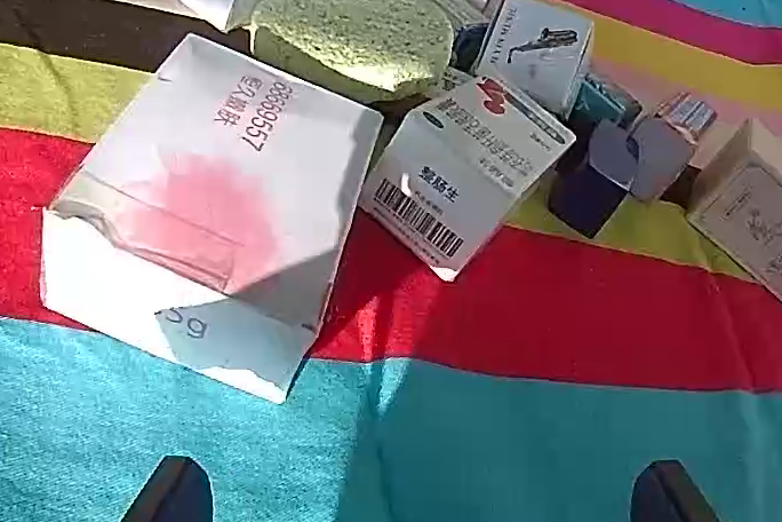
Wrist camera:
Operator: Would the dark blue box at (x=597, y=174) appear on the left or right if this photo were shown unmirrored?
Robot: Right.
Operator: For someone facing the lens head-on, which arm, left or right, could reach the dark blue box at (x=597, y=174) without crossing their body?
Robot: Left.
